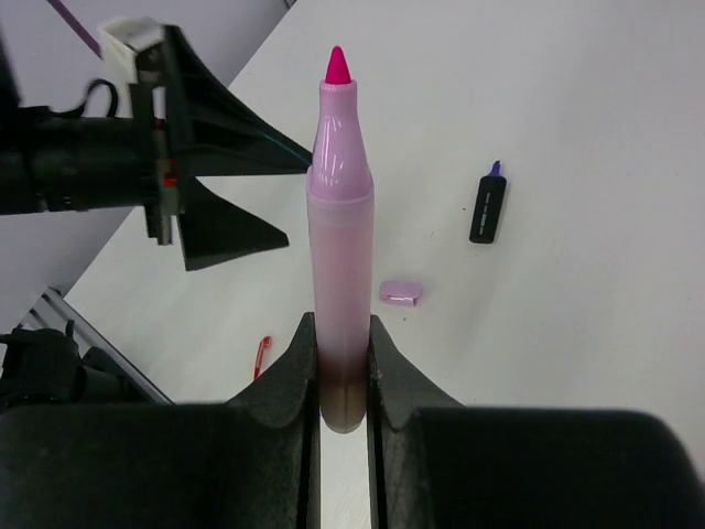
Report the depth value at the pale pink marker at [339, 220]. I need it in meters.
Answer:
0.088
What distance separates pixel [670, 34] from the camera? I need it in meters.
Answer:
0.462
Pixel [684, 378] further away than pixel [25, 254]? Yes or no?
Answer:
no
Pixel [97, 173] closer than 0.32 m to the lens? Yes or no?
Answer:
yes
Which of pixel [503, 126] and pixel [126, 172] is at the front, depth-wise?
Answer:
pixel [126, 172]
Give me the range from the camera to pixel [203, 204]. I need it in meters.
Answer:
0.326
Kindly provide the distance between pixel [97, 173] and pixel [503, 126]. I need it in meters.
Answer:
0.420
